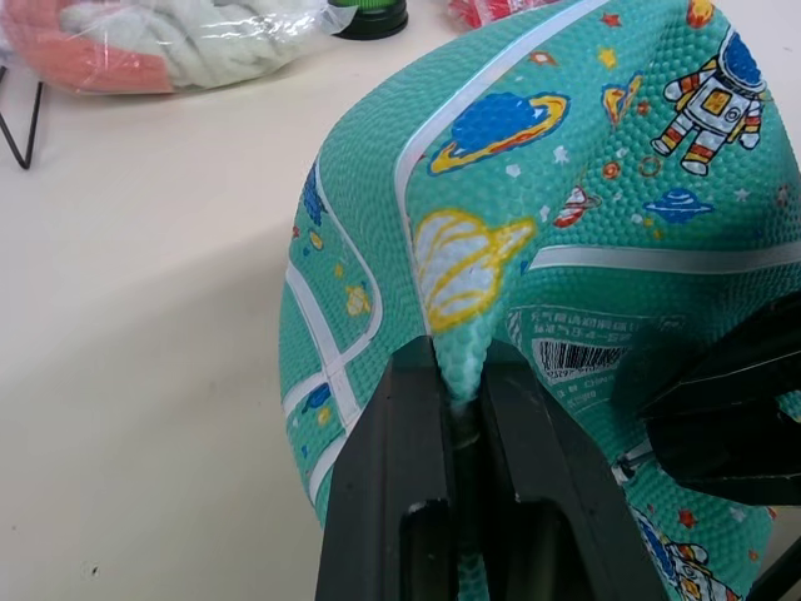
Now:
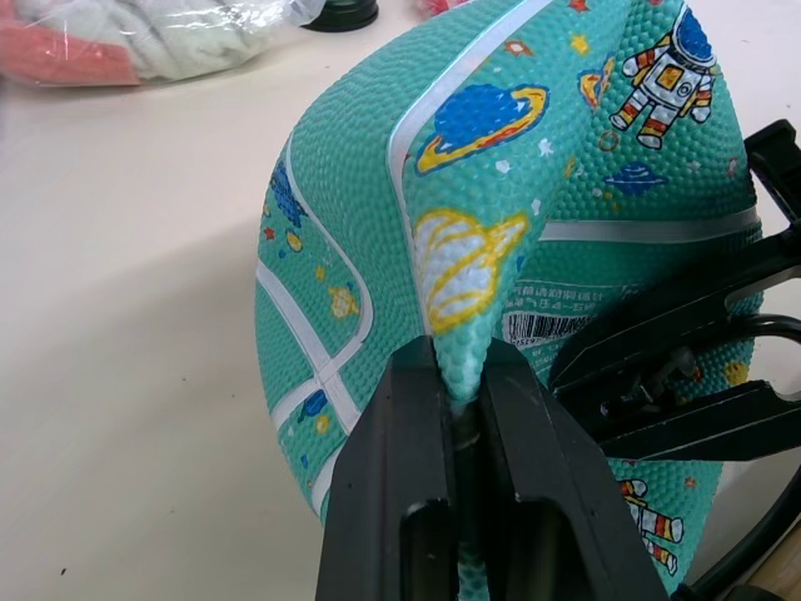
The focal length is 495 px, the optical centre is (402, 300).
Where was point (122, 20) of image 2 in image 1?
[159, 31]
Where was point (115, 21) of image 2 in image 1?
[153, 32]
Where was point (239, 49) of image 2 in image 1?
[271, 58]
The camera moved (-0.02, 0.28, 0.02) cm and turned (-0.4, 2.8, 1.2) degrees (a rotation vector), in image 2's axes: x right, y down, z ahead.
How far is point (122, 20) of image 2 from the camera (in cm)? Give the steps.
In image 1: (159, 31)
Lens distortion: small
Without the rotation = (159, 31) rotated by (0.4, -2.8, -1.2) degrees = (121, 25)
Parallax in y = 25 - 20 = 5 px, too small to triangulate
Depth by eye ≈ 33.7 cm
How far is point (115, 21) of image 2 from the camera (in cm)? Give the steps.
In image 1: (153, 32)
Lens distortion: small
Without the rotation = (153, 32) rotated by (0.4, -2.8, -1.2) degrees = (115, 26)
Parallax in y = 26 - 21 = 5 px, too small to triangulate
Depth by eye ≈ 33.6 cm
